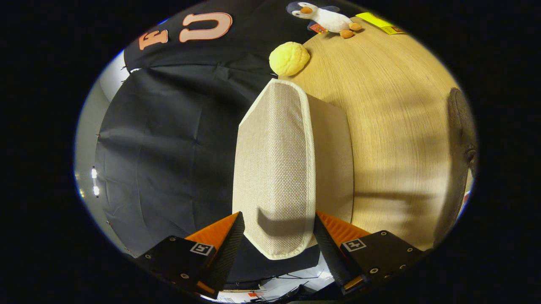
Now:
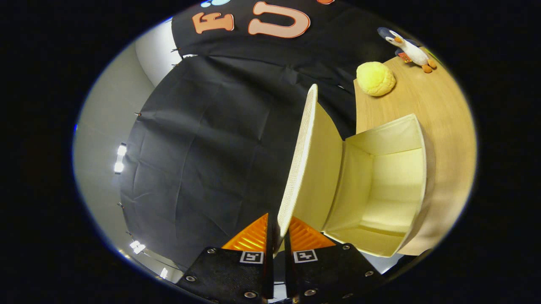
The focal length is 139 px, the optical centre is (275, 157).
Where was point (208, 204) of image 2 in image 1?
[165, 208]
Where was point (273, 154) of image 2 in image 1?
[209, 151]
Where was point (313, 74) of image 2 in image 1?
[244, 67]
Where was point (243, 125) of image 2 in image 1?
[179, 128]
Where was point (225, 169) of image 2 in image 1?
[170, 171]
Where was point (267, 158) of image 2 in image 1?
[204, 155]
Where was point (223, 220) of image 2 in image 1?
[181, 220]
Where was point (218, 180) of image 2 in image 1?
[167, 184]
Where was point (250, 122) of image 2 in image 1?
[184, 124]
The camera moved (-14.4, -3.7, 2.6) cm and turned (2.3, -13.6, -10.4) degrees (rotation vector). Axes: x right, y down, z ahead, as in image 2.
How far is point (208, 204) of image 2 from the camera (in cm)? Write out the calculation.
Same point in image 1: (165, 208)
Lens distortion: too large to triangulate
Depth ≈ 55.3 cm
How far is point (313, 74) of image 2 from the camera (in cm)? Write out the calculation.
Same point in image 1: (244, 67)
Lens distortion: too large to triangulate
Depth ≈ 67.8 cm
